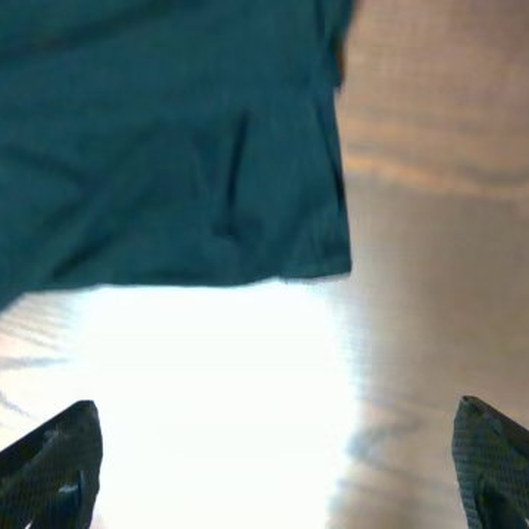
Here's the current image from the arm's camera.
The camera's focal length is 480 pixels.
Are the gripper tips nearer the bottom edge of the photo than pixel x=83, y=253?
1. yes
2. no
1
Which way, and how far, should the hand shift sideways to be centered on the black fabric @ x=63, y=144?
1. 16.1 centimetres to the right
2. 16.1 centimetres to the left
2
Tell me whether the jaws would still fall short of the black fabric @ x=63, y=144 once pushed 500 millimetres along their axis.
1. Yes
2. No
2
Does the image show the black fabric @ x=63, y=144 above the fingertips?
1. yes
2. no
1
